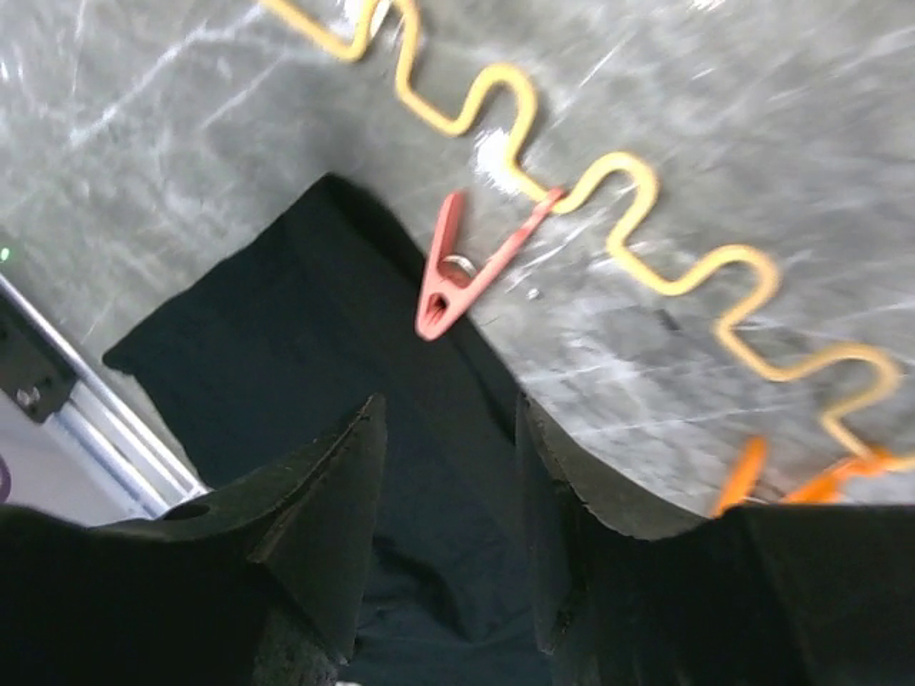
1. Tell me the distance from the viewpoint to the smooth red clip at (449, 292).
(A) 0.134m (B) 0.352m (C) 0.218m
(C) 0.218m
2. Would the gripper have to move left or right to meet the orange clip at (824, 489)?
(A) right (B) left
(A) right
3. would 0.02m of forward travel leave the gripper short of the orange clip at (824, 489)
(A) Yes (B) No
(B) No
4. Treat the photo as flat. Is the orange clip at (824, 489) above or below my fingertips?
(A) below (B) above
(A) below
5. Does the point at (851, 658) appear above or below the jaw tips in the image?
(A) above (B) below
(B) below
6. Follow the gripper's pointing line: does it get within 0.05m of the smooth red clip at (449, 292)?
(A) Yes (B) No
(A) Yes
